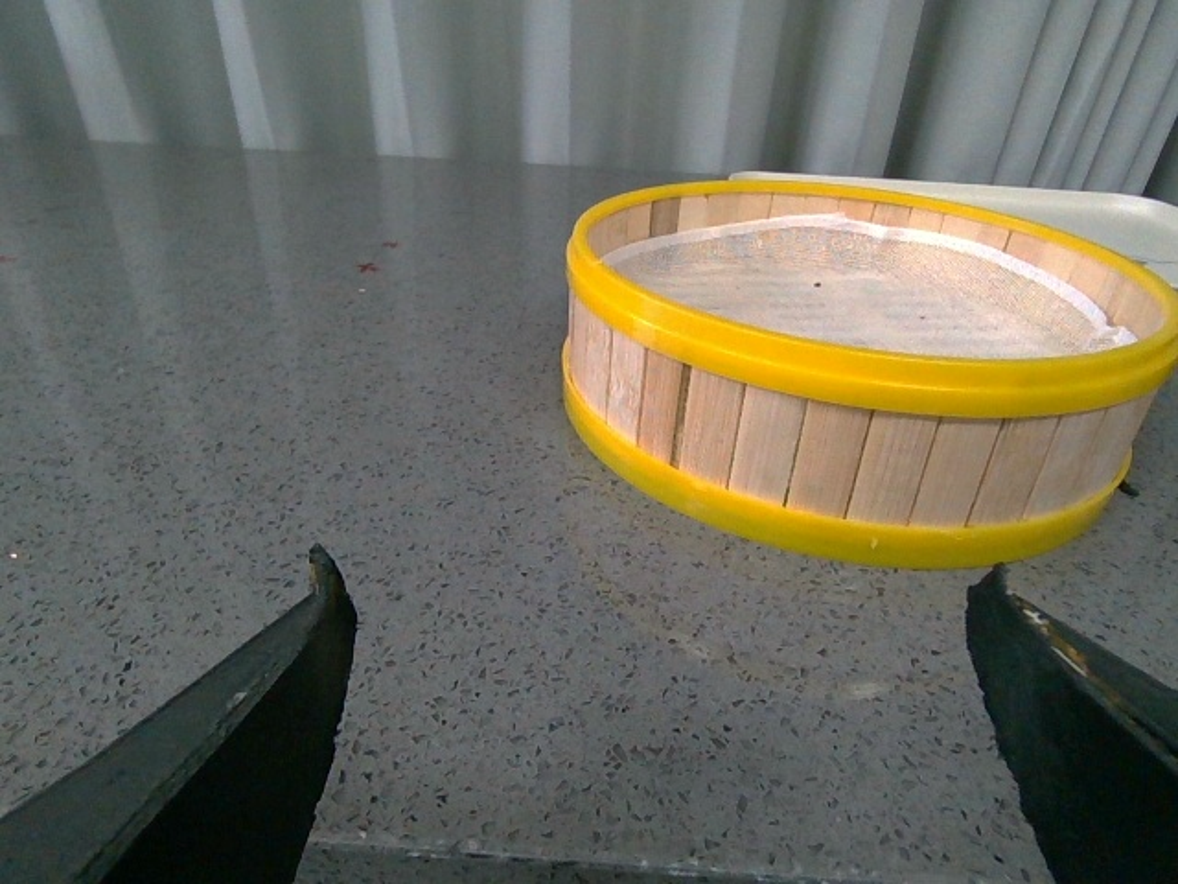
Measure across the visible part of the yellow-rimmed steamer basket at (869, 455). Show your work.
True size: about 18.8 cm
Edge pixels: (568, 333), (1144, 416)
Size in the image = sqrt((1144 - 568)^2 + (416 - 333)^2) = 582 px
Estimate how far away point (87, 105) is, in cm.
72.3
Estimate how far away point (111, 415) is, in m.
0.283
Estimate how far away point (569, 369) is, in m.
0.289
